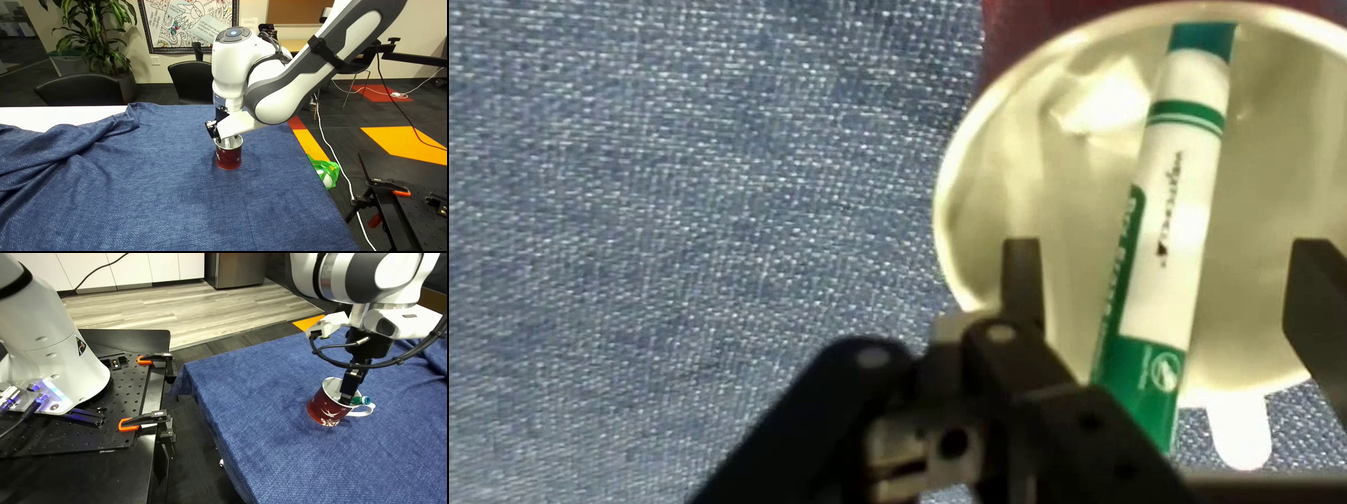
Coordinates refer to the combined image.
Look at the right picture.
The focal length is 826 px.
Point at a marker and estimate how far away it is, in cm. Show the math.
Pixel: (1178, 205)
Edge pixels: (1126, 226), (1205, 239)
Size in pixels = sqrt((1205 - 1126)**2 + (239 - 226)**2) = 80 px
Real size ~ 1.6 cm
Distance from the camera = focal length * real size / size in pixels = 826 * 1.6 / 80 = 16.5 cm
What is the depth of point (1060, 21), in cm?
14.7
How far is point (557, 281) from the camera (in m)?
0.292
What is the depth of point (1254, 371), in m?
0.173
